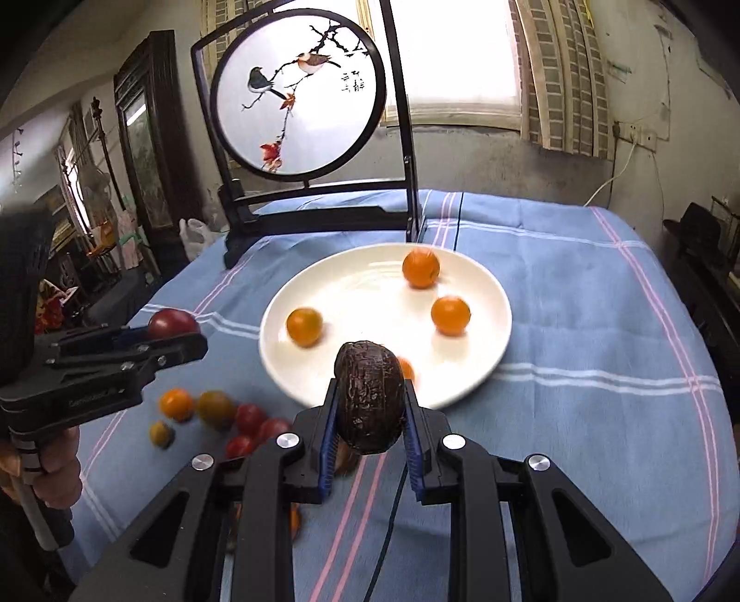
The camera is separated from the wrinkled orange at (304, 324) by 27.8 cm.
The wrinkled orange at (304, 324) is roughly 3.7 cm across.
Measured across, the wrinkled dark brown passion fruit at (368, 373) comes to 2.4 cm.
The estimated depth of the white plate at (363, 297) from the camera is 34.4 cm.
